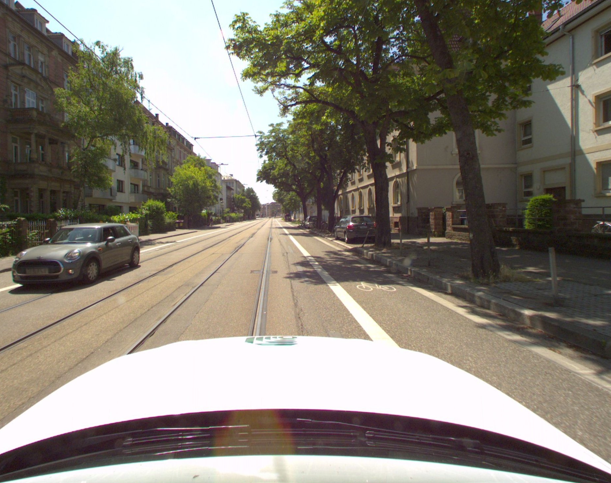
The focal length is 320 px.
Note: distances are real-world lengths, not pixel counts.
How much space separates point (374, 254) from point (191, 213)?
3837 cm

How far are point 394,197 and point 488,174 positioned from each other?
573cm

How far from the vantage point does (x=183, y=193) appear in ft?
144

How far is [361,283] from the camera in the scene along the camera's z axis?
7.51 m

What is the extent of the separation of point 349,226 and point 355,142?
7.90m

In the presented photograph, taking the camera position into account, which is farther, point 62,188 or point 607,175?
point 62,188

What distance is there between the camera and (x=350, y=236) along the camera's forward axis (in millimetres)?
17436

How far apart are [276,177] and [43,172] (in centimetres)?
2738

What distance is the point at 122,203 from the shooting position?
33985mm

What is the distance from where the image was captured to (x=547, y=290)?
627cm

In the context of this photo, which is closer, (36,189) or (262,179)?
(36,189)

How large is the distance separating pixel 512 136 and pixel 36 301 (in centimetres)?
2397

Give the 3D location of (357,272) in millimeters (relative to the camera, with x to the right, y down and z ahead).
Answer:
(1329, 796, 8956)

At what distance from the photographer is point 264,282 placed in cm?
726

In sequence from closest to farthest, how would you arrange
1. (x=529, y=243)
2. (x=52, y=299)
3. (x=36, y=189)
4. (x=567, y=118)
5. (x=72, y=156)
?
(x=52, y=299) < (x=529, y=243) < (x=567, y=118) < (x=36, y=189) < (x=72, y=156)

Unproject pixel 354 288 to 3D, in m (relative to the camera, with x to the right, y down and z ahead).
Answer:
(0.96, 0.95, 6.93)

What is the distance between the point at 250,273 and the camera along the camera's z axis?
8474 millimetres

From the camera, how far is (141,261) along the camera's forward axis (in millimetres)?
10203

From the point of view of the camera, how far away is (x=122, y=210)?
34150 mm

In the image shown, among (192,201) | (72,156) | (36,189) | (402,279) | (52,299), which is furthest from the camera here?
(192,201)

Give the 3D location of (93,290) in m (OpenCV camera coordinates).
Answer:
(-4.68, 1.07, 6.60)

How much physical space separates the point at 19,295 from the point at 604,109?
23.0m

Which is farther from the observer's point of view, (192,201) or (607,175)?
(192,201)
